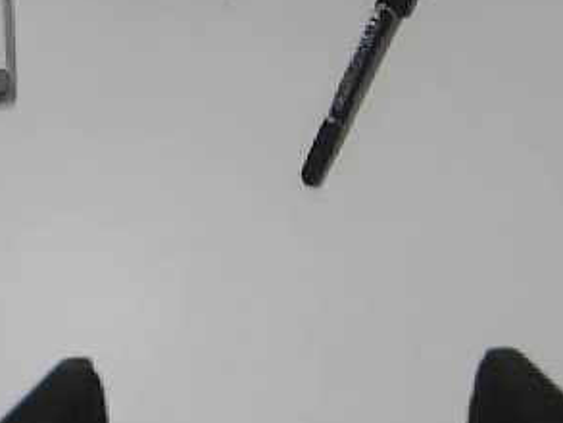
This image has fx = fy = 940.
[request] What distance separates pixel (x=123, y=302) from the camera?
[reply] about 13.7 in
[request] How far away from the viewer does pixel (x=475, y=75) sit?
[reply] about 15.5 in
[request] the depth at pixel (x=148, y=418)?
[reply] about 12.8 in
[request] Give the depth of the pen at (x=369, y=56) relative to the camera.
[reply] about 15.3 in
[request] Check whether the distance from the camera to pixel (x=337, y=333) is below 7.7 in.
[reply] nope
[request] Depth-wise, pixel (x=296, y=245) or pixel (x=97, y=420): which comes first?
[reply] pixel (x=97, y=420)
